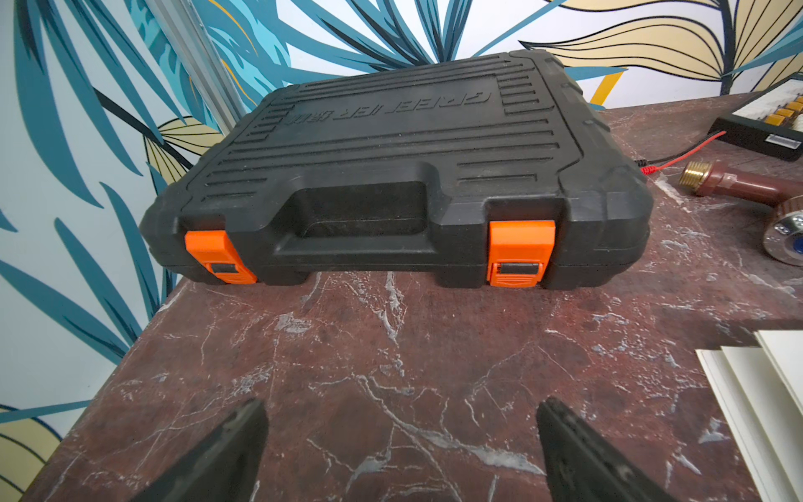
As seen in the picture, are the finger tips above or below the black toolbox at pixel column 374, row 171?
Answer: In the picture, the finger tips are below the black toolbox at pixel column 374, row 171.
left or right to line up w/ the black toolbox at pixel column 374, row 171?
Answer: My answer: left.
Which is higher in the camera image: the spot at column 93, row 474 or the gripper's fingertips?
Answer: The gripper's fingertips are higher in the camera image.
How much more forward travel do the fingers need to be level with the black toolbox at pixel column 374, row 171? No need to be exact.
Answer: Close to 6 in.
